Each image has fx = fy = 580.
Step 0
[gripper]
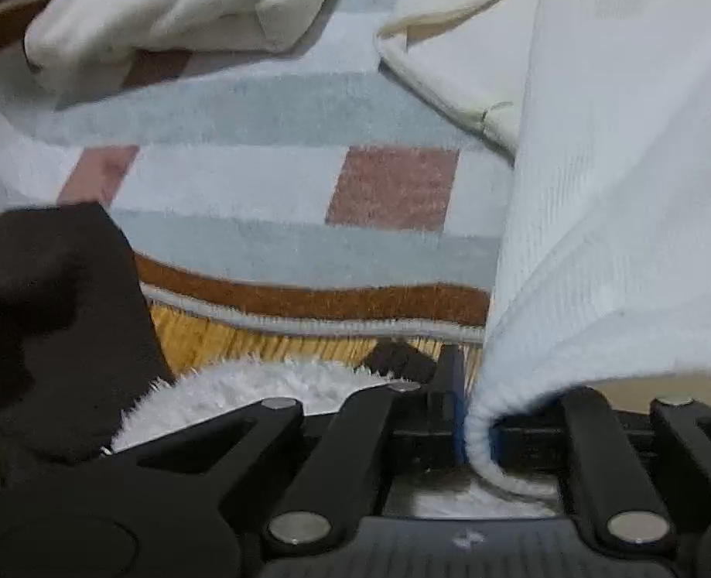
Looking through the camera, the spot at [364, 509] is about 72 millimetres away.
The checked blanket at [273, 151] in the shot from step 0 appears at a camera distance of 370 millimetres.
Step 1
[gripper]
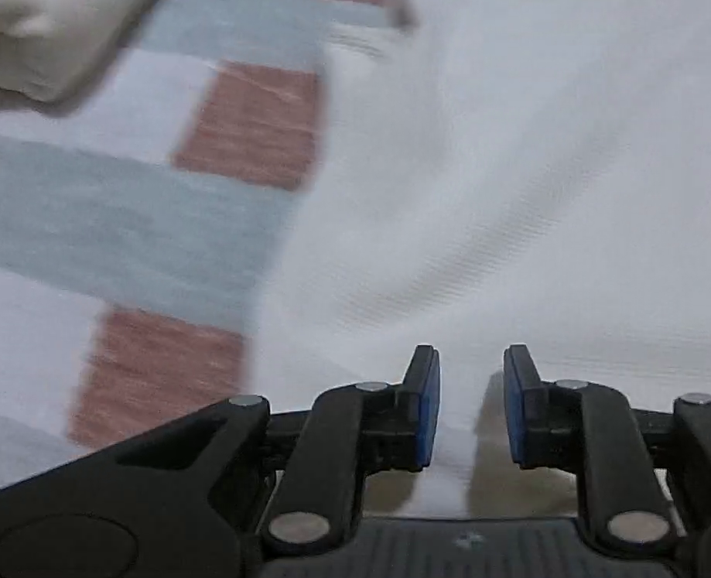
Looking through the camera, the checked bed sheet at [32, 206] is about 230 millimetres away.
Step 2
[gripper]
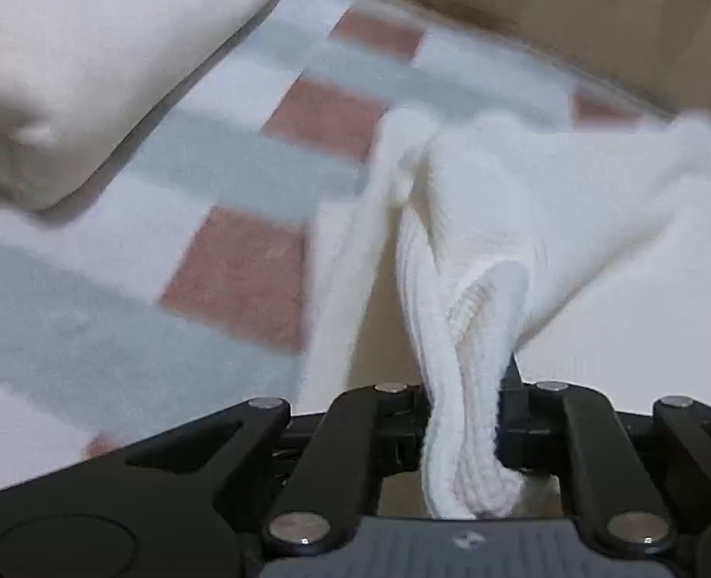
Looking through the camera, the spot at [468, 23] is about 491 millimetres away.
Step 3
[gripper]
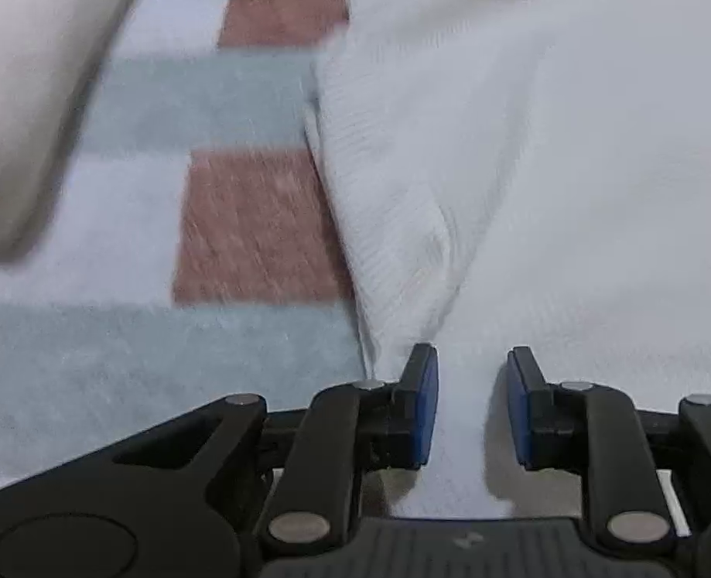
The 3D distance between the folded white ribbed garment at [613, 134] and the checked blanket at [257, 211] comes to 141 millimetres.
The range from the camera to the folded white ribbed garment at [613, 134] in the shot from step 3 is 200 millimetres.
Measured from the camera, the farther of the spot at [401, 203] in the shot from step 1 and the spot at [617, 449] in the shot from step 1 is the spot at [401, 203] in the shot from step 1.
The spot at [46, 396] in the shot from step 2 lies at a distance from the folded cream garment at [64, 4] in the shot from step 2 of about 197 millimetres.
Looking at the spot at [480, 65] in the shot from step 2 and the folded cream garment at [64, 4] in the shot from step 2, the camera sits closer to the folded cream garment at [64, 4] in the shot from step 2.
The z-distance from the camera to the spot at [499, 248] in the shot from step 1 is 217 millimetres.
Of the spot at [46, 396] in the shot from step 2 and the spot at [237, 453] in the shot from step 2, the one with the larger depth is the spot at [46, 396] in the shot from step 2.
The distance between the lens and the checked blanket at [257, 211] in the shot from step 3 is 222 millimetres.
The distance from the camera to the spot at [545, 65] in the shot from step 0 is 271 millimetres.
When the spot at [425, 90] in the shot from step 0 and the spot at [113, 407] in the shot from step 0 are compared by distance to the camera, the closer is the spot at [113, 407] in the shot from step 0.
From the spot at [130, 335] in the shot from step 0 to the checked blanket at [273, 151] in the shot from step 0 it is 149 millimetres.
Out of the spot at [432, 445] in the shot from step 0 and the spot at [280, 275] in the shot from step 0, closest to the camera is the spot at [432, 445] in the shot from step 0.
